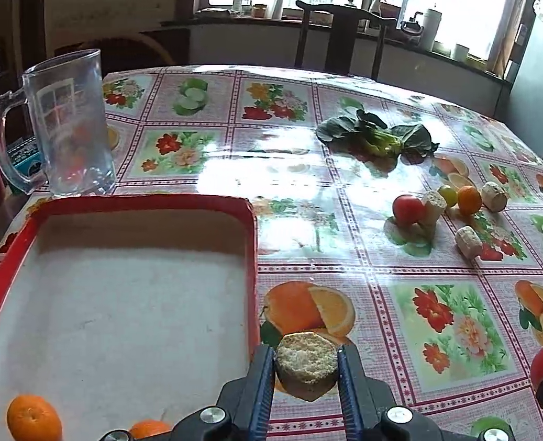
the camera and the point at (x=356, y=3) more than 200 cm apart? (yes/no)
No.
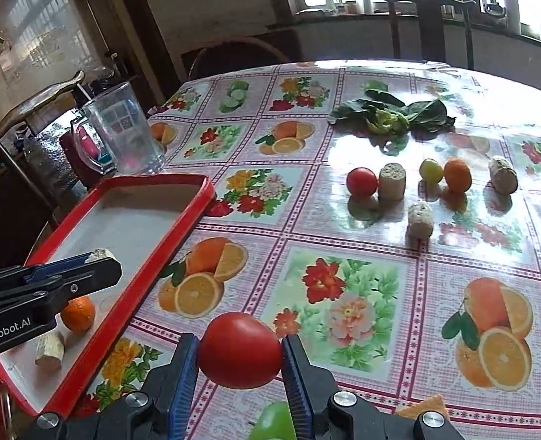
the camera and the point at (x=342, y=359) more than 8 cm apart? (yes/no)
Yes.
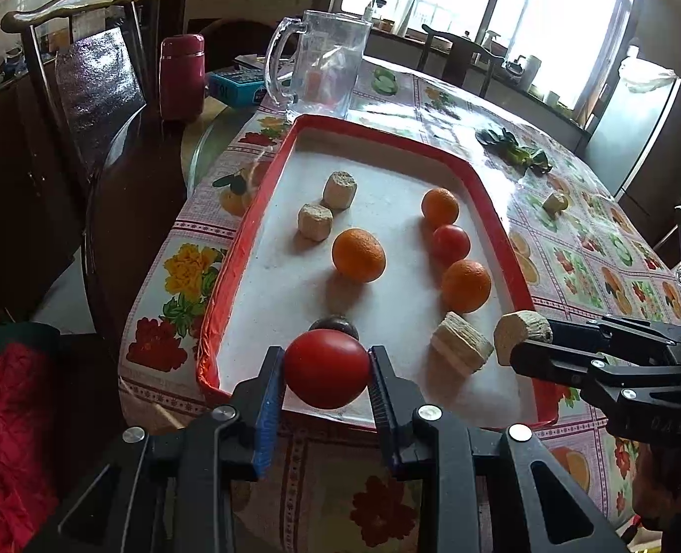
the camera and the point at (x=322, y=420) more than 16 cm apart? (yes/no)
No.
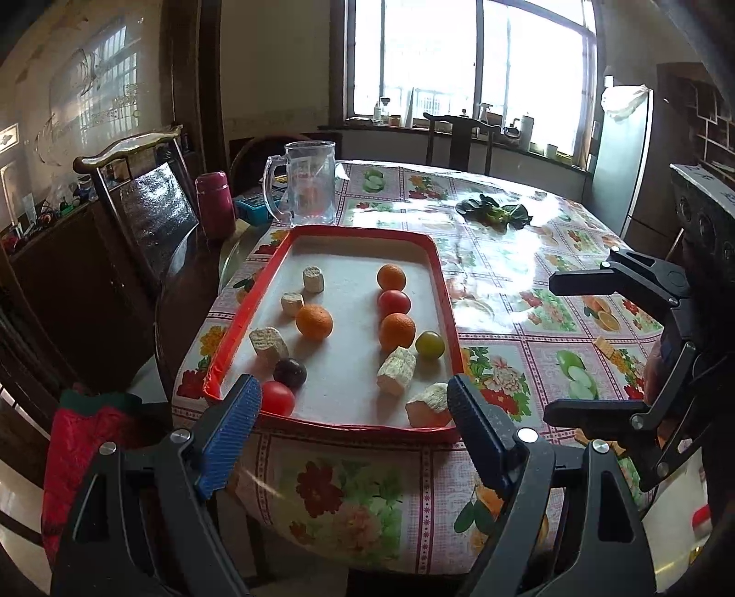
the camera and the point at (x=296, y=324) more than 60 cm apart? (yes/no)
No.
